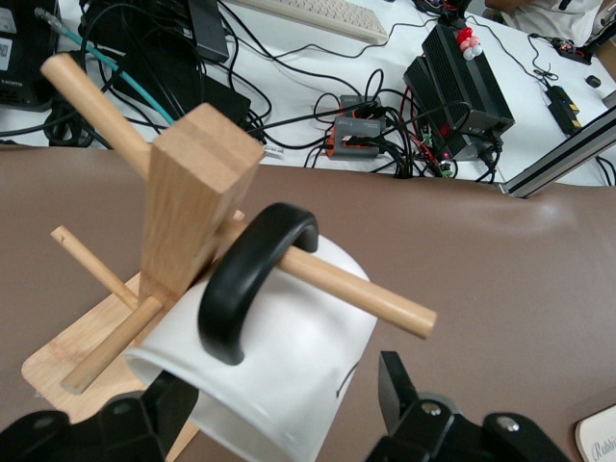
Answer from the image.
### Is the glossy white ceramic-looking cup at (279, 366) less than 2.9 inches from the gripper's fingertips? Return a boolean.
true

